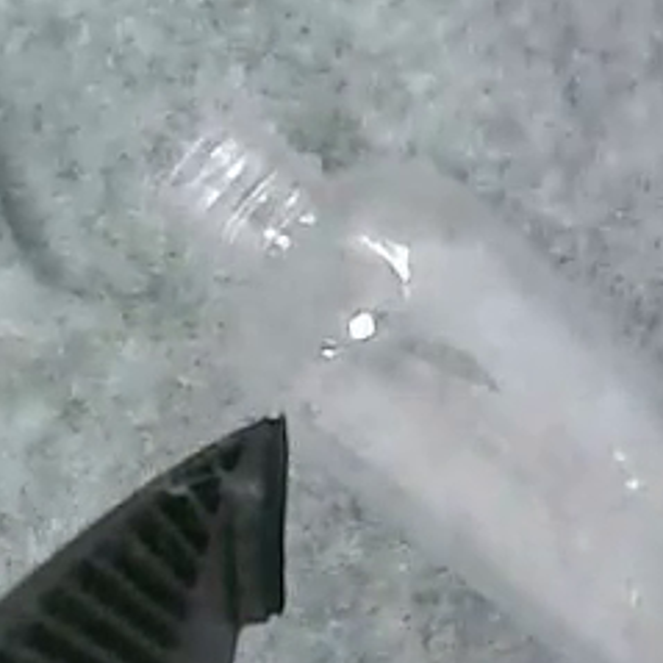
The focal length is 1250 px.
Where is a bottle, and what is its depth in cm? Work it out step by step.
Pixel: (428, 353)
Edge pixels: (392, 519), (586, 306)
Span in pixels = √((586 − 392)² + (519 − 306)²) = 288 px
Real span ≈ 4.8 cm
Distance from the camera = focal length × real span ÷ span in pixels = 1250 × 4.8 ÷ 288 = 20.8 cm
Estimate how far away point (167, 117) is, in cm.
18.2
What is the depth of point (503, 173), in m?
0.201
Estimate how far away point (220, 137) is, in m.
0.185
